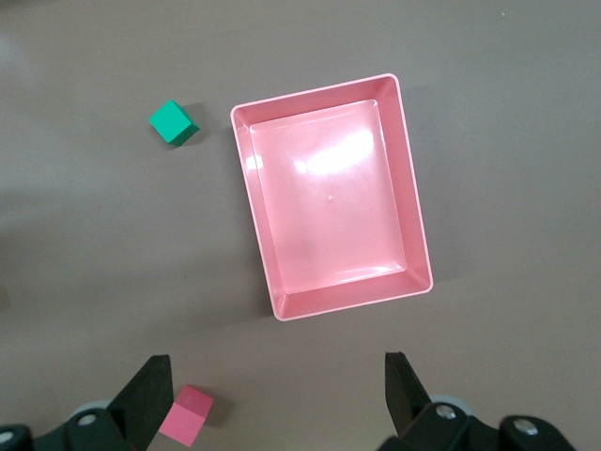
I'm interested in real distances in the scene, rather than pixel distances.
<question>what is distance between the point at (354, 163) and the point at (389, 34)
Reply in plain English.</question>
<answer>They're about 21.5cm apart.</answer>
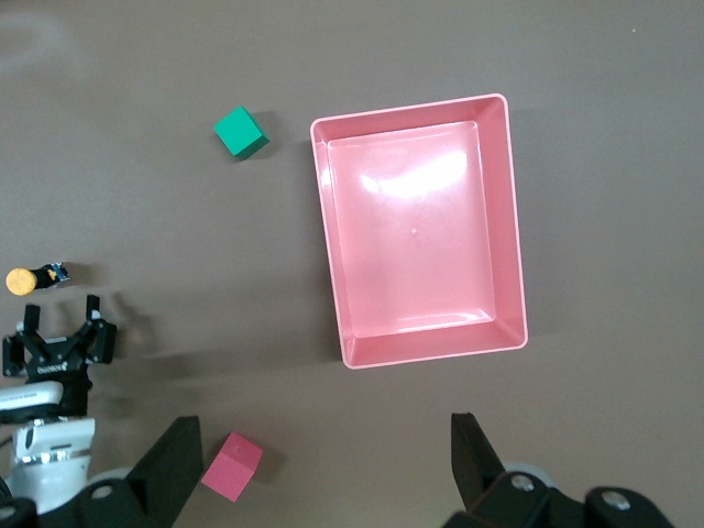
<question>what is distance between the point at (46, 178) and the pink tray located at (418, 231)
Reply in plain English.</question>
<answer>They're about 56.2cm apart.</answer>
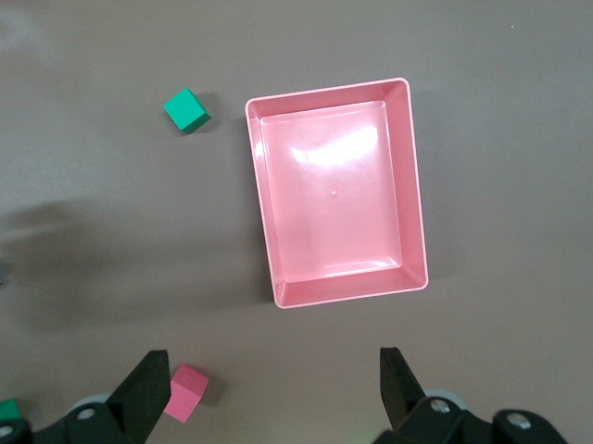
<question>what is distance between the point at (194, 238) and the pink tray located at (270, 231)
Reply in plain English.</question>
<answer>They're about 15.2cm apart.</answer>
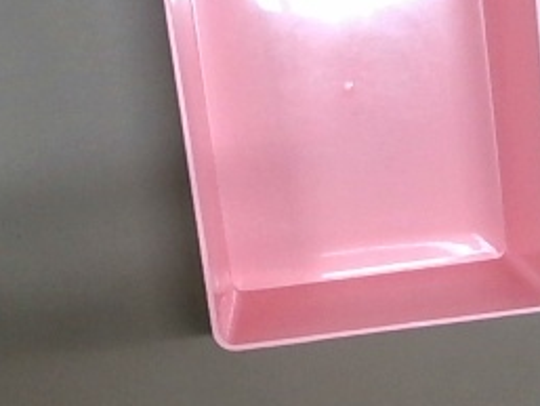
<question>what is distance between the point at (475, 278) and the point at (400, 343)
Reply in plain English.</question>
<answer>They're about 8.8cm apart.</answer>
